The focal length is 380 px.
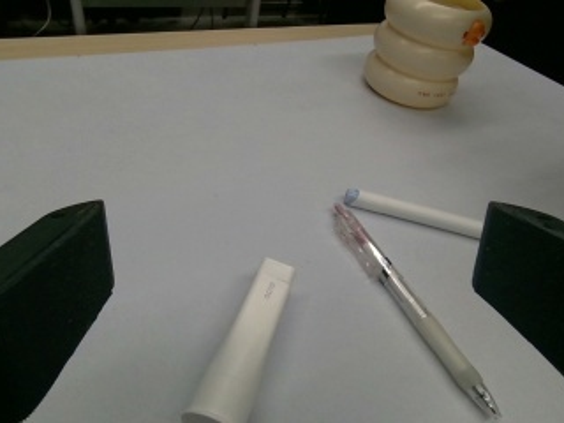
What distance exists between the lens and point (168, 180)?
0.263 meters

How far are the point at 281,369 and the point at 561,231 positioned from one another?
14.1cm

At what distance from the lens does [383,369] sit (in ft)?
0.642

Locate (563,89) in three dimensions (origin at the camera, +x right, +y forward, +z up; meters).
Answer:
(0.401, 0.558, 0.175)

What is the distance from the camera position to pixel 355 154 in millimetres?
334

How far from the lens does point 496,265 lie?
0.296ft

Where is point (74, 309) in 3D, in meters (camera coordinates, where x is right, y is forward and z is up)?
(-0.040, 0.071, -0.019)

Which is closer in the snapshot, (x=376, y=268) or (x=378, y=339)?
(x=378, y=339)

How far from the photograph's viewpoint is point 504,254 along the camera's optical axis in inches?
3.46

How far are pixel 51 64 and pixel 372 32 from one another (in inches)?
18.53

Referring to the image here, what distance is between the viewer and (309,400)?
0.580 feet

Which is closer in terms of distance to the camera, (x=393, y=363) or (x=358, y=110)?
(x=393, y=363)

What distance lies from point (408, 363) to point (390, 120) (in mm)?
259

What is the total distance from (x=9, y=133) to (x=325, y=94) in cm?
28.6

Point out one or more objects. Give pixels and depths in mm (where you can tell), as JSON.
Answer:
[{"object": "clear pen", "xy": [409, 309]}, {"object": "white marker", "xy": [415, 214], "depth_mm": 276}, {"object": "white tube", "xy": [244, 351], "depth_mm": 165}]

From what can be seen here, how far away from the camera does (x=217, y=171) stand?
28.0cm

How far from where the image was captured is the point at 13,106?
0.288m

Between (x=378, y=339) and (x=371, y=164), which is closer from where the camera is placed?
(x=378, y=339)
